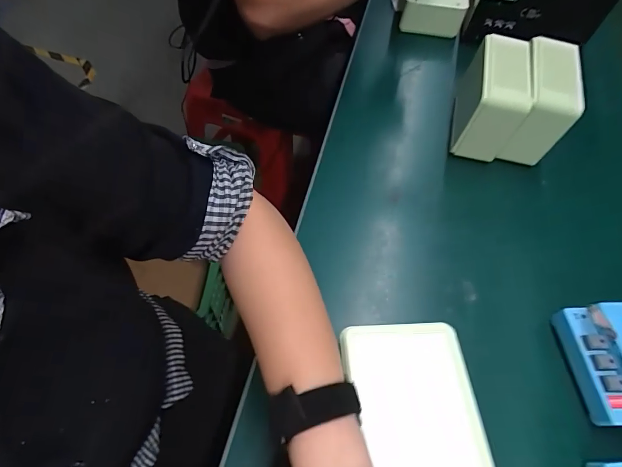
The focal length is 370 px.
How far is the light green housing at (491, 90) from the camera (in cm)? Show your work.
Endpoints: (505, 36), (480, 161)
Actual size ≈ 17.5 cm
Size in the image = √((505 - 480)² + (161 - 36)²) = 127 px
Distance = focal length · actual size / size in the image = 370 · 17.5 / 127 = 51.0 cm
